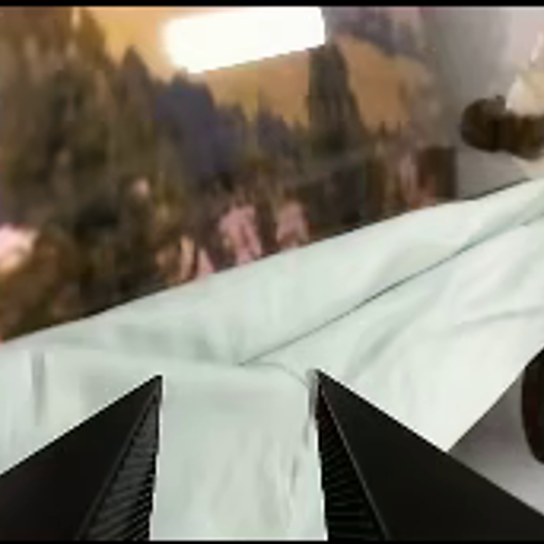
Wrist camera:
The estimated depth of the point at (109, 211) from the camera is 27.9 centimetres.
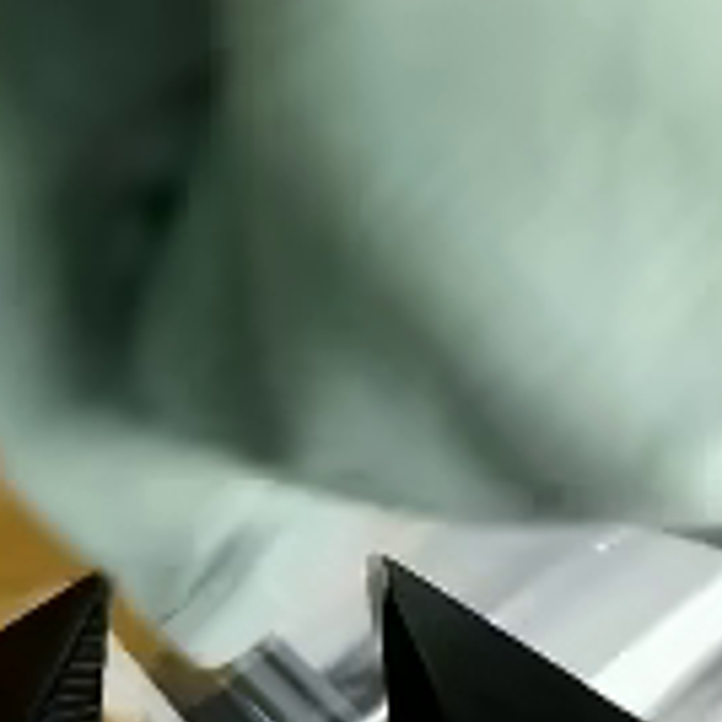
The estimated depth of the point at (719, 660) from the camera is 37.5 centimetres.
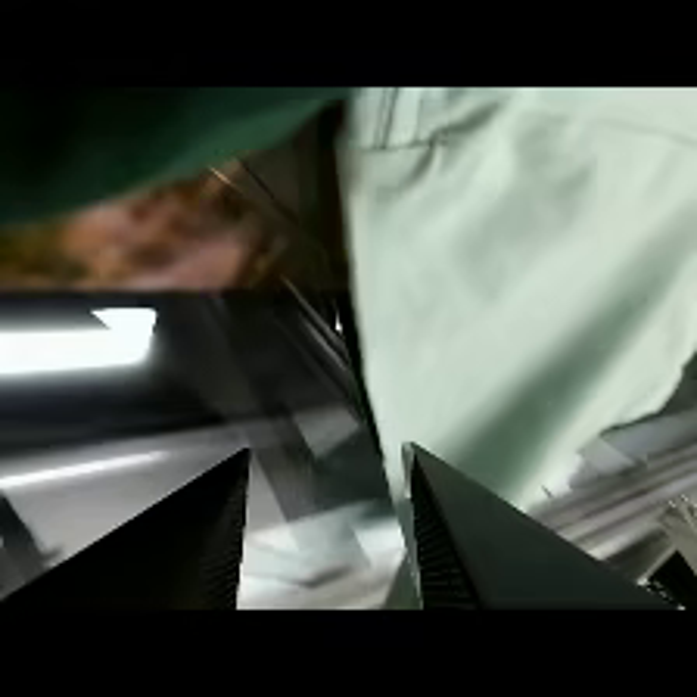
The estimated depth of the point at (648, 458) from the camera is 46.0 centimetres.
